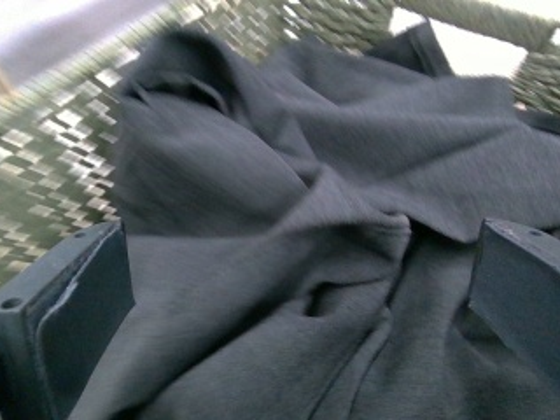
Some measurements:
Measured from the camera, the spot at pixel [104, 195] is 22 cm away.
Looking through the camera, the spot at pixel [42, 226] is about 20 cm away.
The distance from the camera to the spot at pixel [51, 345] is 6 cm.
